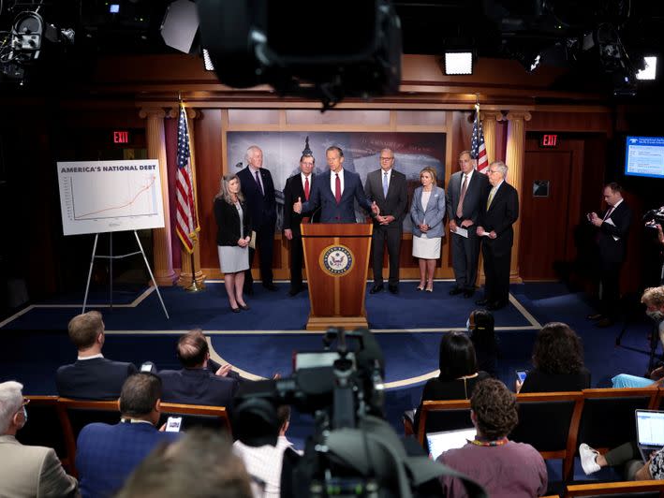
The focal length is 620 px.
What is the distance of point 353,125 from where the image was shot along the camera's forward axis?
8.59 meters

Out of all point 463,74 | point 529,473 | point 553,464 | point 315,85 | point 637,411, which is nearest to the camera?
point 315,85

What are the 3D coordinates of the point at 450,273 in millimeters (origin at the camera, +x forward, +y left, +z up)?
(8974, -1720, -361)

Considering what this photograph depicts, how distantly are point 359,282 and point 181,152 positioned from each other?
315cm

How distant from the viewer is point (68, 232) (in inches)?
262

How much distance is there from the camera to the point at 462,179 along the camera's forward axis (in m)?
7.88

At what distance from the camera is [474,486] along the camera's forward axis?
1183 millimetres

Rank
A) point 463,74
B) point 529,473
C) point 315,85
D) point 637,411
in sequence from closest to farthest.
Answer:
point 315,85
point 529,473
point 637,411
point 463,74

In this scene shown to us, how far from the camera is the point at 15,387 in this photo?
2.80 metres

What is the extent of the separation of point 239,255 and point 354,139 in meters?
2.62

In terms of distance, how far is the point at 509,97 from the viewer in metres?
8.12

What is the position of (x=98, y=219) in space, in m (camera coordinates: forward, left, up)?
(6.80, 2.54, 0.32)

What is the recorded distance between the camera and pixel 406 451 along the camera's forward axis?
134 cm

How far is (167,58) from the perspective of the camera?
7.71 m

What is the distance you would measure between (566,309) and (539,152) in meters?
2.43

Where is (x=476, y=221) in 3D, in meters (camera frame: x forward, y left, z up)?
(7.76, -1.82, 0.35)

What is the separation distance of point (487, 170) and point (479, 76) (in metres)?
1.18

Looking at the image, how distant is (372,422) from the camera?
48.5 inches

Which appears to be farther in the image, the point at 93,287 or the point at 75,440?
the point at 93,287

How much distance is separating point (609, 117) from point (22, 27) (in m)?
6.99

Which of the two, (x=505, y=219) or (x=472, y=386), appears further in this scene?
(x=505, y=219)

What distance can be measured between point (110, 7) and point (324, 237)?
9.03 ft

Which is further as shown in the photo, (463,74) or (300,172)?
(300,172)
